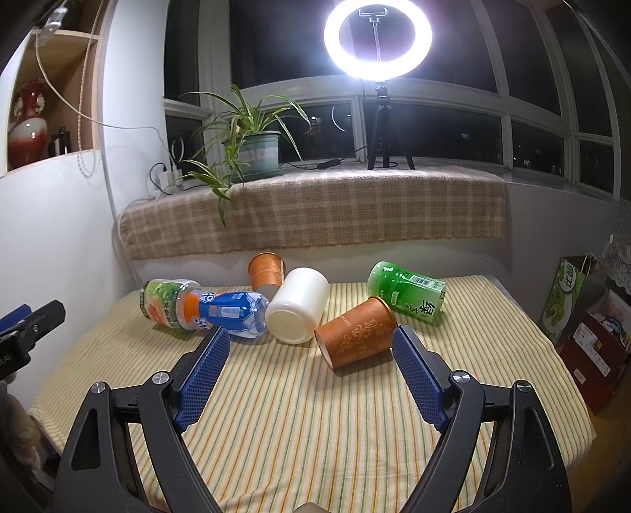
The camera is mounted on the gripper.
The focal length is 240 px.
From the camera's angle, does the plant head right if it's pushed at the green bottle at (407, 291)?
Yes.
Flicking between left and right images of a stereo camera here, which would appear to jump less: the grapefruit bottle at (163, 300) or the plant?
The plant.
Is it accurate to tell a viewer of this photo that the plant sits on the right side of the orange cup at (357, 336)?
No.
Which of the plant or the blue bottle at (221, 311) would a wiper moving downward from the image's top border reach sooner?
The plant.
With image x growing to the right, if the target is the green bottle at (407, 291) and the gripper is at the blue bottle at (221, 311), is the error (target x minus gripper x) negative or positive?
Positive.
